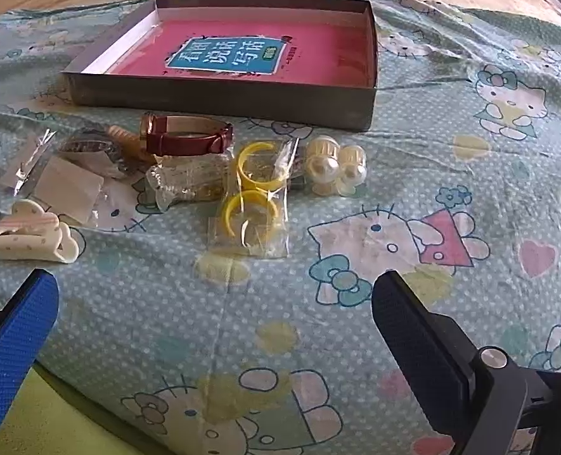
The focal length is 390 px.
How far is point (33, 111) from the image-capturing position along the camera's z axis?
0.34 meters

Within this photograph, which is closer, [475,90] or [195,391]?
[195,391]

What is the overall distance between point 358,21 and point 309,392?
43.0 centimetres

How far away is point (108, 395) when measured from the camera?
8.94 inches

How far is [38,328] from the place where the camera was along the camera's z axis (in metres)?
0.09

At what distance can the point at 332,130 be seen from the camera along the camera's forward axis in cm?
31.9

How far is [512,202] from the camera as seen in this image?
0.863 feet

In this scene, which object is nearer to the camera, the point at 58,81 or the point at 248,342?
the point at 248,342

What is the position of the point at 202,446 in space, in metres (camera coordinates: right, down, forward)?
(-0.044, 0.145, 0.222)

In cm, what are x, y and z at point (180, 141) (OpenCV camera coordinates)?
(-7.2, -6.3, 27.3)

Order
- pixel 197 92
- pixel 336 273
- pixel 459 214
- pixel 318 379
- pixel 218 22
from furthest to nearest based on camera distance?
pixel 218 22 → pixel 197 92 → pixel 459 214 → pixel 336 273 → pixel 318 379

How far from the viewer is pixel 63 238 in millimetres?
248

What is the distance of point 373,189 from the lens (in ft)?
0.93

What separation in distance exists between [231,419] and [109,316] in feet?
0.33

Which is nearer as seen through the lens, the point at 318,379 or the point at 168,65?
the point at 318,379

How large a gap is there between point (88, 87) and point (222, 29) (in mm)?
205

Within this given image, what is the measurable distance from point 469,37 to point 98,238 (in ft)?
1.64

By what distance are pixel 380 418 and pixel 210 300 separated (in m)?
0.13

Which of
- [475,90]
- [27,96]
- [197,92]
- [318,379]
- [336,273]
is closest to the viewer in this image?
[318,379]

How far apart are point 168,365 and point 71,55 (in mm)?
401

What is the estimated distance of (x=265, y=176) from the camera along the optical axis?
26.8cm

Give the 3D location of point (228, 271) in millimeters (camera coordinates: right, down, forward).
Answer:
(-32, 28, 243)

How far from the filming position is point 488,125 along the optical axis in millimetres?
312
